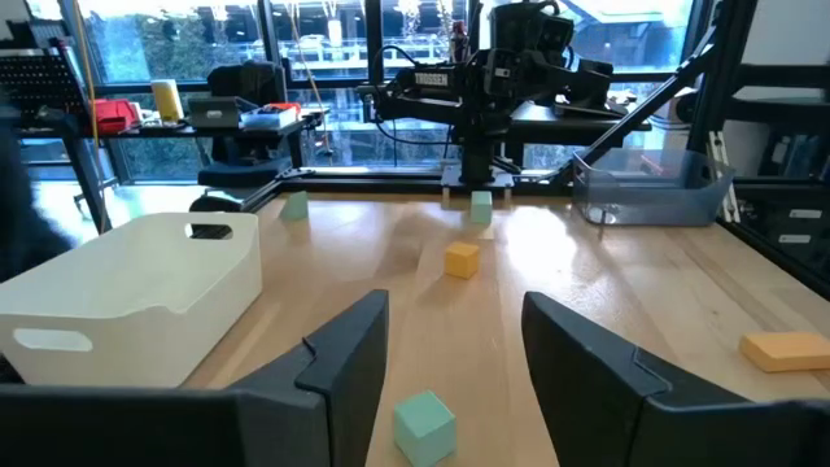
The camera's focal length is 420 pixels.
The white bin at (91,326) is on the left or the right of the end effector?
left
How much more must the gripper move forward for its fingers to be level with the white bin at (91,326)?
approx. 15.2cm
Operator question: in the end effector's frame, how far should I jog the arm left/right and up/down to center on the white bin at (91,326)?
23.7cm left, then 10.0cm down
